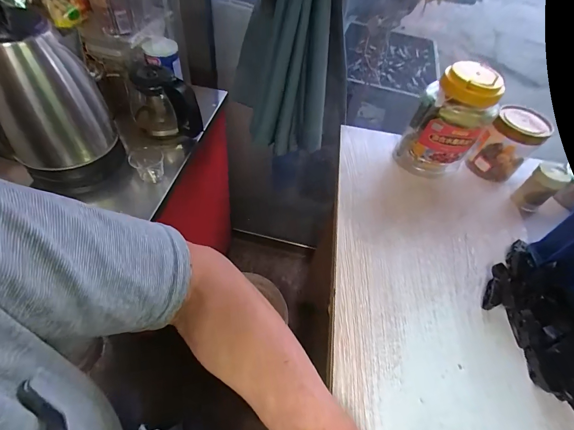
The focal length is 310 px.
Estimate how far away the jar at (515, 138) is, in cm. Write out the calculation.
Opposite edges: (533, 110), (483, 179)
Physical size ≈ 14.8 cm
Size in the image = √((533 − 483)² + (179 − 110)²) = 85 px
Distance = focal length × physical size / size in the image = 310 × 14.8 / 85 = 54.0 cm
